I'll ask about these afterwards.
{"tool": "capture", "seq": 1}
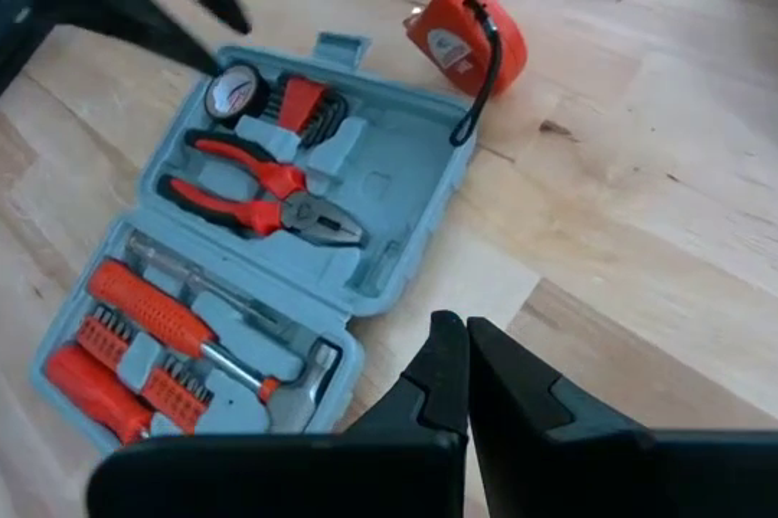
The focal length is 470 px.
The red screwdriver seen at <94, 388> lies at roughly 27 cm from the camera.
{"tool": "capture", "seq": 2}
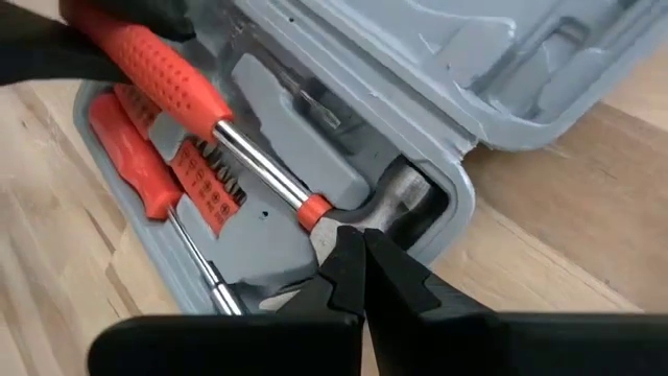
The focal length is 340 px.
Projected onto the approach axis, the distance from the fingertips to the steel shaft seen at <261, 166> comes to 2 cm.
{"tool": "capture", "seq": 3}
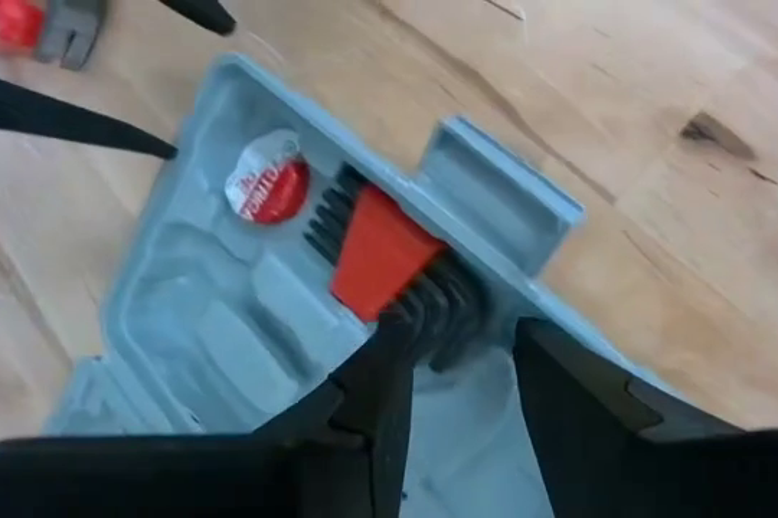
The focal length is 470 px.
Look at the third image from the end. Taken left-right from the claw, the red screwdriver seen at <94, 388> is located 20 cm to the left.
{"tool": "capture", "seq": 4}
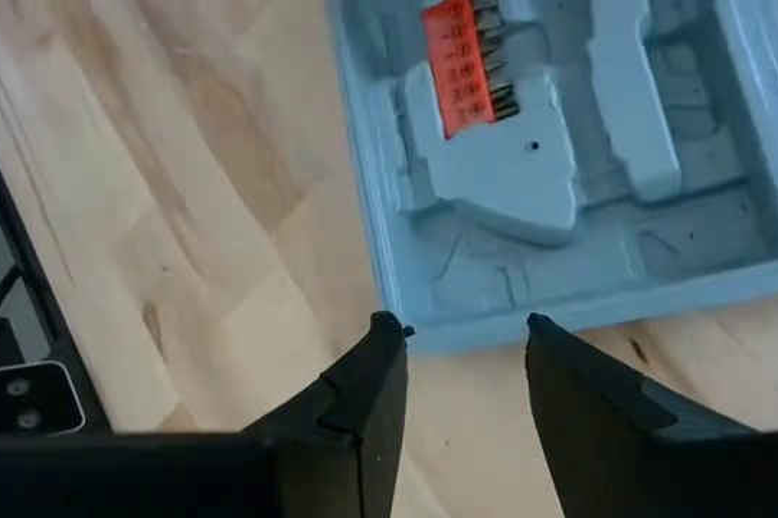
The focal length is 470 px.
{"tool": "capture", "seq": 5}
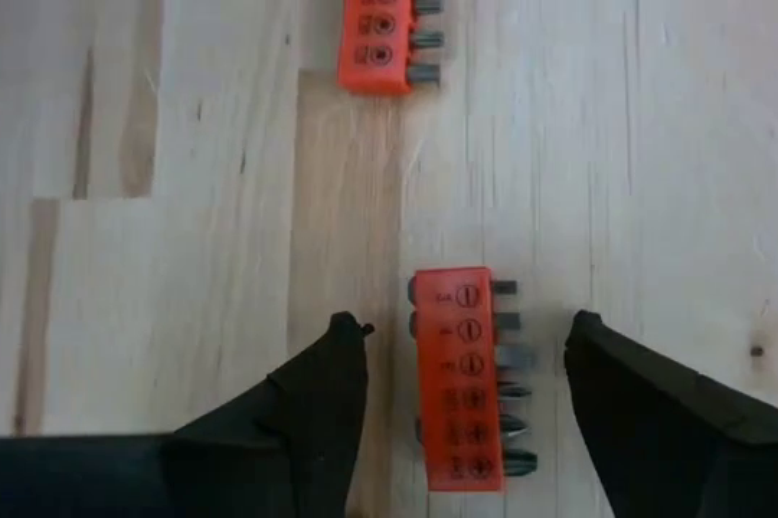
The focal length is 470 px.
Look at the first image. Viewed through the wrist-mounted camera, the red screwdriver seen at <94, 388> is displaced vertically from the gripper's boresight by 11 cm down.
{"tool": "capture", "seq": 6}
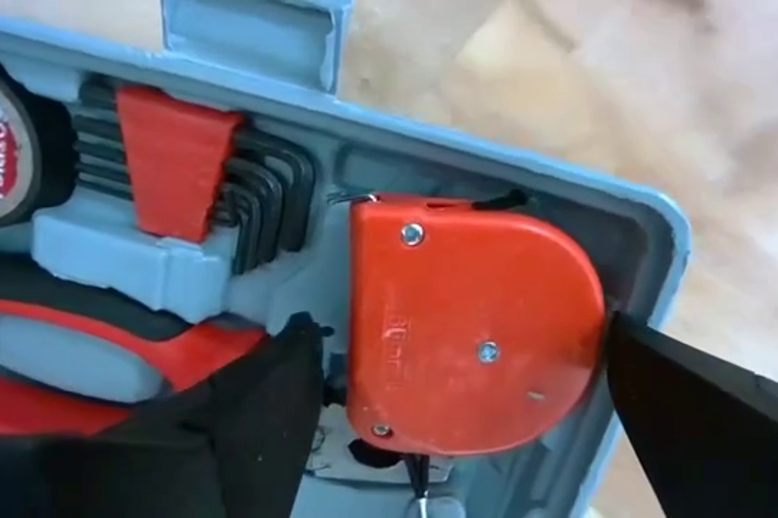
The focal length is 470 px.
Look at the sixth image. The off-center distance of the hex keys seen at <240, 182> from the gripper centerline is 5 cm to the left.
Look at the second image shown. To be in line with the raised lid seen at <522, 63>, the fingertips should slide 4 cm to the right.
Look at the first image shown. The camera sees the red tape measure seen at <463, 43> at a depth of 22 cm.
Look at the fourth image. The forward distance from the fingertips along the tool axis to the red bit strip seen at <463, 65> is 8 cm.
